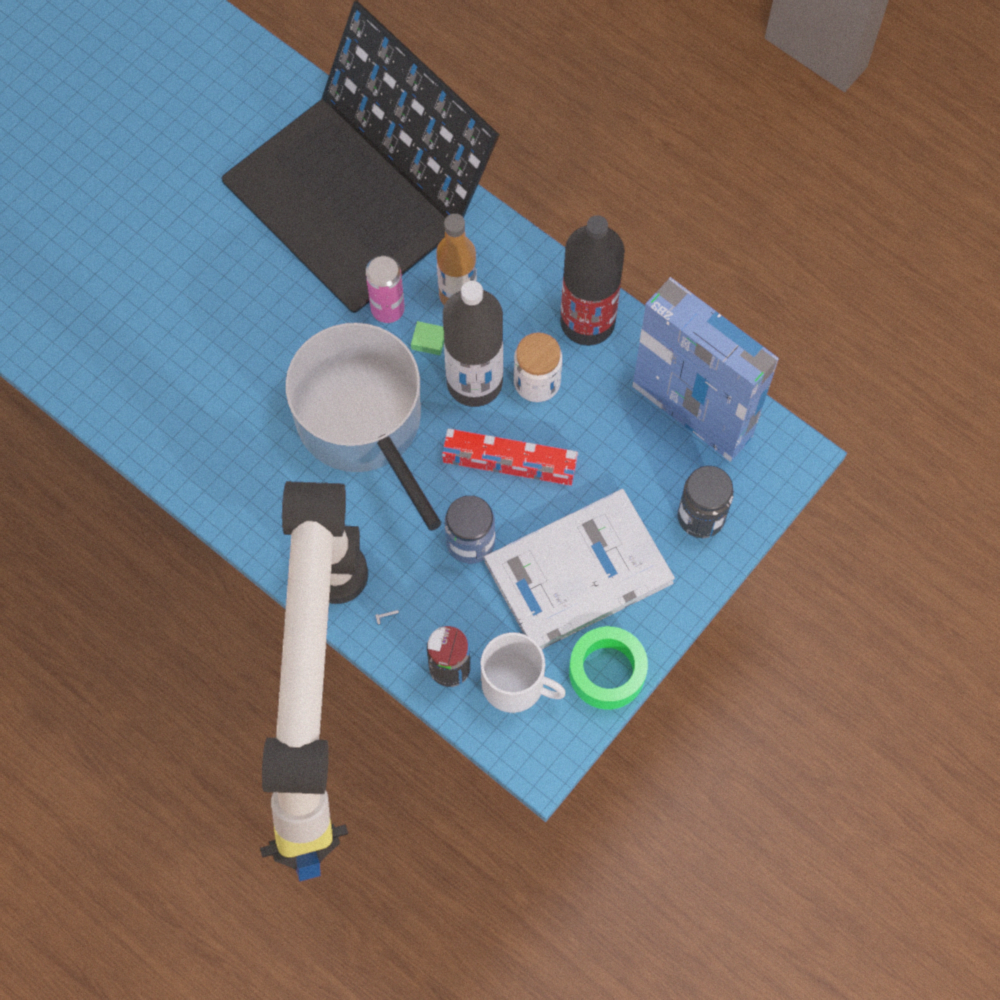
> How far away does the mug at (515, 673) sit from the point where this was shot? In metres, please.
2.79
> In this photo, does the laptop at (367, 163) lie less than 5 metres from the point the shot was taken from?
Yep.
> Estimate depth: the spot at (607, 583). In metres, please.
2.81
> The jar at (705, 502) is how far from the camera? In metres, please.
2.75
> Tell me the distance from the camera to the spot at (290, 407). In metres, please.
2.82
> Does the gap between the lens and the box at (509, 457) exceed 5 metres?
Nope.
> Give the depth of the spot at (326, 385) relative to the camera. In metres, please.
2.95
